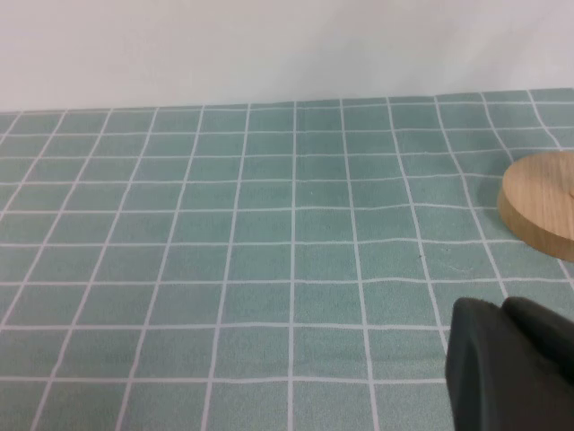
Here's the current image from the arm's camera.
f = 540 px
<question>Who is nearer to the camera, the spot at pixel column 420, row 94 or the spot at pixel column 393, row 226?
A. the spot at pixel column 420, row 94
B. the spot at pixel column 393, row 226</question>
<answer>B</answer>
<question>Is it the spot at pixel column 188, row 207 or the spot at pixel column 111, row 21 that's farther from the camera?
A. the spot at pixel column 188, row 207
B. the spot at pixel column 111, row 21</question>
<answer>B</answer>
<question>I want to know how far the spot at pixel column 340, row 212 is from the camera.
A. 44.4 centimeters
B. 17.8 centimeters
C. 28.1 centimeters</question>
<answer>A</answer>
